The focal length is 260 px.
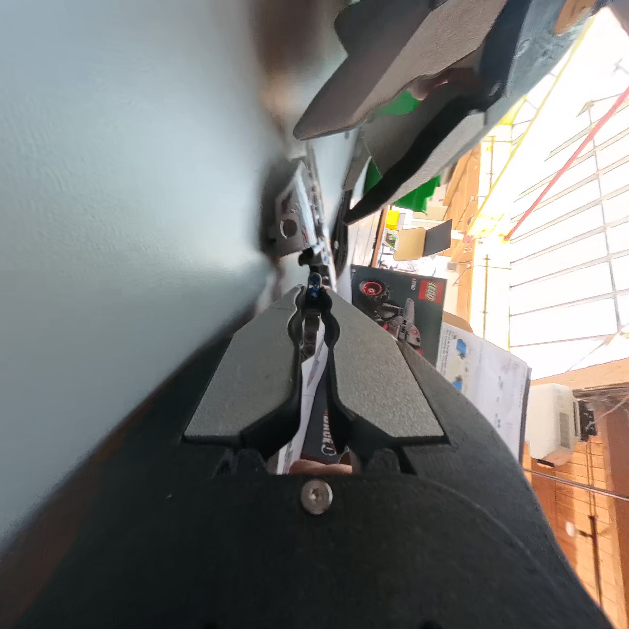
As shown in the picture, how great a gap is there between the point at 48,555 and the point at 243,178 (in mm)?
115

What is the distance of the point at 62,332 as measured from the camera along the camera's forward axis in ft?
0.168

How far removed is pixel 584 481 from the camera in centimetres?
305.6

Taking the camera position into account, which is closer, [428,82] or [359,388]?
[359,388]

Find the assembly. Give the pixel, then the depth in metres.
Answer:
(296, 221), 0.119 metres

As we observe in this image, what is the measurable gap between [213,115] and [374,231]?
0.750 m

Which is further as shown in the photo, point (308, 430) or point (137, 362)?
point (308, 430)

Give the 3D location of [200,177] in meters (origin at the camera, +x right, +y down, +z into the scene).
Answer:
(-0.034, -0.041, 0.078)

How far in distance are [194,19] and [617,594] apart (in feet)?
13.609

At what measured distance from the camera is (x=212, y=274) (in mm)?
93

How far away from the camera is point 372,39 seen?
0.106m

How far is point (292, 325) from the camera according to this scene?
104 millimetres

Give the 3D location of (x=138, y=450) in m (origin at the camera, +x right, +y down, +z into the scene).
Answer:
(-0.041, 0.031, 0.061)

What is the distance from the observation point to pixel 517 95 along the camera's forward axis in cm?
15.6

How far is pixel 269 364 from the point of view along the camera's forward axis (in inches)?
3.33

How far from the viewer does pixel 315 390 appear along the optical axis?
13.42 inches

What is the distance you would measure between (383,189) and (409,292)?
20.8cm

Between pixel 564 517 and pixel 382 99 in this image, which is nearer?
pixel 382 99
